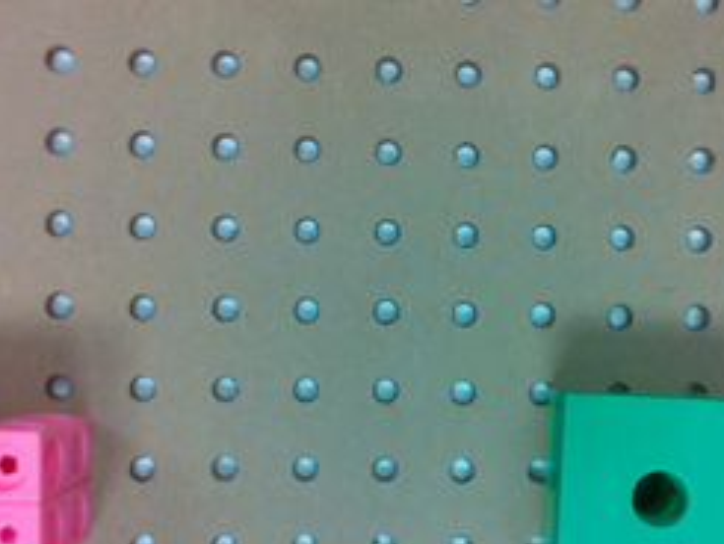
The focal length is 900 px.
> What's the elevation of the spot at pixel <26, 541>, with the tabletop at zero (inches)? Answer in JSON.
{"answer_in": 1.5}
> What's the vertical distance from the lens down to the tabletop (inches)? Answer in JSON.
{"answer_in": 11.5}
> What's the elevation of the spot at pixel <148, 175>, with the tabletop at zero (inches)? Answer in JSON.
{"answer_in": 0.0}
